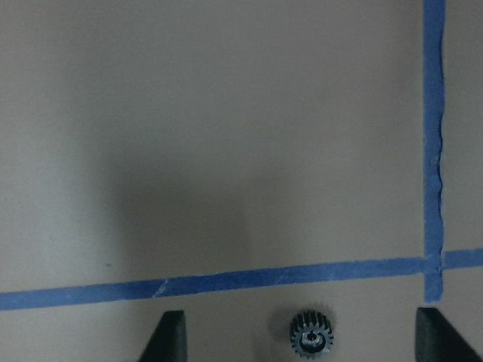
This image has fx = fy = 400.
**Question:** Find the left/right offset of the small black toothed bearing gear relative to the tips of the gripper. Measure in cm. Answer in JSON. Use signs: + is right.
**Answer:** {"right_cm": 1.0}

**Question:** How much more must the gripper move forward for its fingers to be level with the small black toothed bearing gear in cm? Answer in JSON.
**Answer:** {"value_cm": 4.4}

